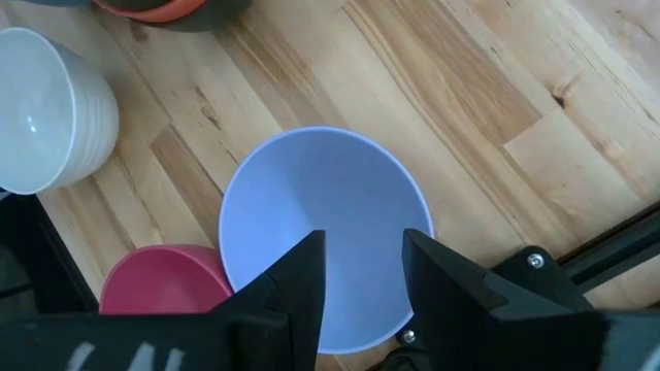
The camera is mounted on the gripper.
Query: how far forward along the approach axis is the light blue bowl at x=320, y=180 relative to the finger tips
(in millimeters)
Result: 155 mm
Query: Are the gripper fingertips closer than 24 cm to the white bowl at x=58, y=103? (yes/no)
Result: no
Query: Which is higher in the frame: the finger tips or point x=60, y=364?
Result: the finger tips
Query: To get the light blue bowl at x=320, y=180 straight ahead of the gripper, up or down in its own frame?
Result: down
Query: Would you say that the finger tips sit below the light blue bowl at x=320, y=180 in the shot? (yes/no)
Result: yes
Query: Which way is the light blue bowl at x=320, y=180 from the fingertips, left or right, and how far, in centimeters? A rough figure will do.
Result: left 2 cm
